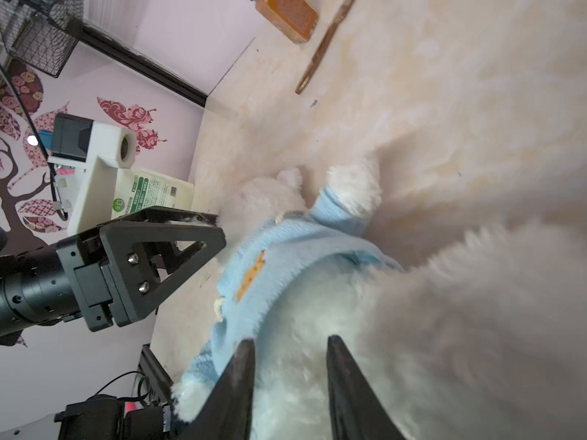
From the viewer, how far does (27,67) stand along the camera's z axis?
22.42 inches

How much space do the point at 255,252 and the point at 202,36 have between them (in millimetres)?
690

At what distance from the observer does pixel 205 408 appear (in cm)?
6.4

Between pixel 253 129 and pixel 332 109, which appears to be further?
pixel 253 129

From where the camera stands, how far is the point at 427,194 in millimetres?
184

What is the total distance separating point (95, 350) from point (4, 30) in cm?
71.7

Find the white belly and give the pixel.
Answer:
[327,304]

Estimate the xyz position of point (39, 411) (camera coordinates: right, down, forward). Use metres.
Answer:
(-0.558, 0.395, 0.549)

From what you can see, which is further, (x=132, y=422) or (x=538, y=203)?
(x=132, y=422)

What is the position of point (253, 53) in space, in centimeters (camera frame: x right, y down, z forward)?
(-9.2, -35.7, 54.6)

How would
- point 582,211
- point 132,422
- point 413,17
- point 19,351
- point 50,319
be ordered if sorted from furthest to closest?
point 19,351, point 132,422, point 413,17, point 50,319, point 582,211

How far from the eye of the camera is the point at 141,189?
573mm

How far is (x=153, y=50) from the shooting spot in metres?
0.693

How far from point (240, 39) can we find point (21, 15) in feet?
1.622

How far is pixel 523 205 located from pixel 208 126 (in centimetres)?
71.1

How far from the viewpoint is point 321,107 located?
0.306 metres

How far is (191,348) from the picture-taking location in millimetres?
440

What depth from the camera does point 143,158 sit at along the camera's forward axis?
71.7cm
